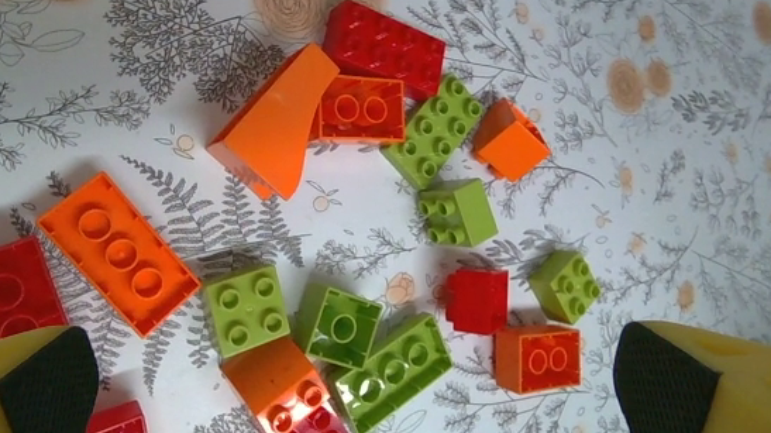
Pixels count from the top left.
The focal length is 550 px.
**Width of the orange rectangular plastic brick at 537,358 please. Roughly is fine.**
0.03 m

**Estimate the physical length of the orange lego at 95,224 from the picture. Roughly is fine.**
0.06 m

**Tell me the width of the orange lego at 95,224 in the real world. Roughly is fine.**
0.03 m

**Which object lies further away from the lens, the orange rectangular plastic brick at 537,358 or the orange lego at 95,224?**
the orange rectangular plastic brick

